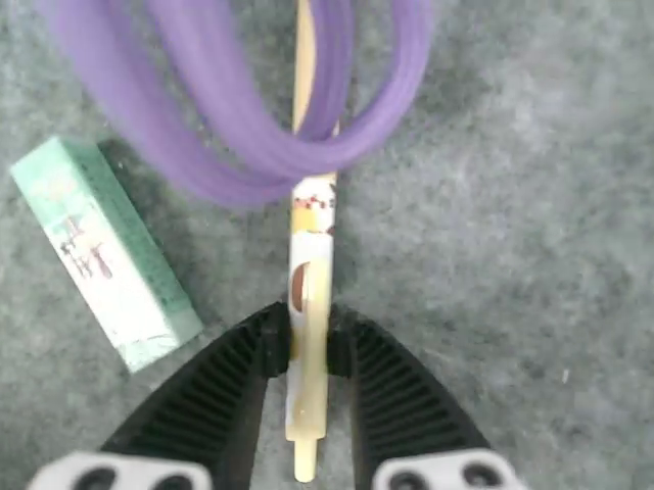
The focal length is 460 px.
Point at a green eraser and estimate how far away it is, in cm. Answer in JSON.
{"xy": [103, 250], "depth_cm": 11.4}
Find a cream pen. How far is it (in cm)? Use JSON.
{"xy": [309, 277], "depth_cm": 11.7}
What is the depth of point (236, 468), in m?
0.09
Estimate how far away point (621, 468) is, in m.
0.12
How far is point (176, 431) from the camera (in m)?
0.08
